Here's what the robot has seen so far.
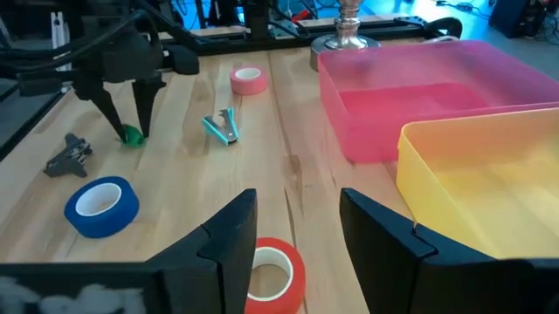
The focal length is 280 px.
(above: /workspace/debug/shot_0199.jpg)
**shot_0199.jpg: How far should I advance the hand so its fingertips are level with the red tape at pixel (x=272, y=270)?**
About 9.6 centimeters.

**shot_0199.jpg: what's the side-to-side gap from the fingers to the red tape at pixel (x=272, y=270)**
1.5 centimeters to the left.

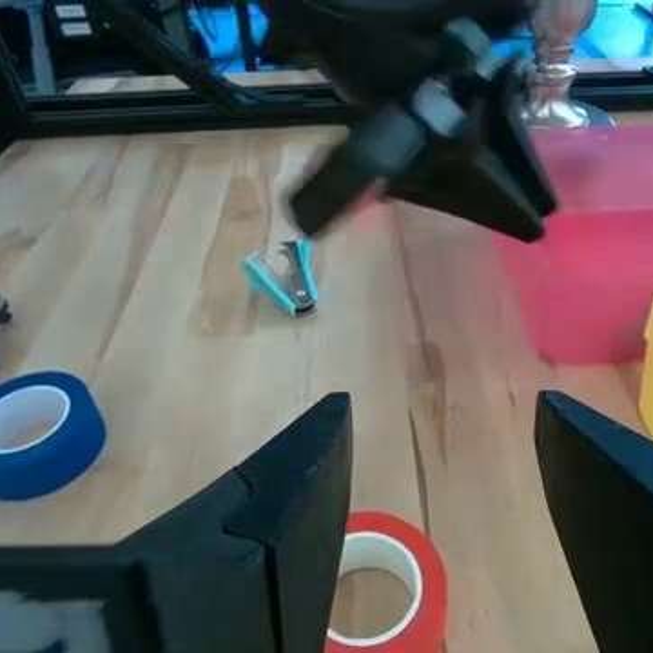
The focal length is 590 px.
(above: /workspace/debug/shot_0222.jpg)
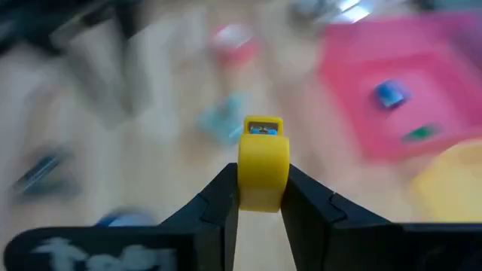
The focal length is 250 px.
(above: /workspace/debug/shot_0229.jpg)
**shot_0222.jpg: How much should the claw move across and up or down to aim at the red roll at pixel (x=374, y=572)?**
2.2 centimeters to the left, 12.6 centimeters down.

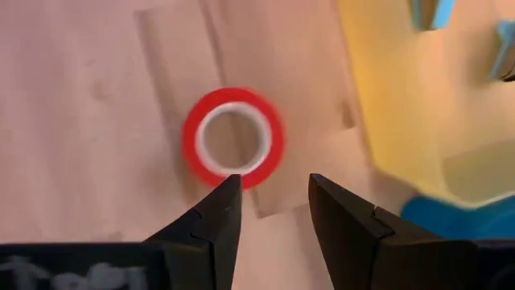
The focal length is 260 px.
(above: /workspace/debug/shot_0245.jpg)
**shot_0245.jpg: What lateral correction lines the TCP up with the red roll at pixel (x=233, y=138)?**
2.6 centimeters to the left.

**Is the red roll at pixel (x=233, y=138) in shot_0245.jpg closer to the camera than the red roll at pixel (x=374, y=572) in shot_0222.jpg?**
Yes.

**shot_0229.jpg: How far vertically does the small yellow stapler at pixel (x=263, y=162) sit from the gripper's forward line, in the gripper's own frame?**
1.7 centimeters up.

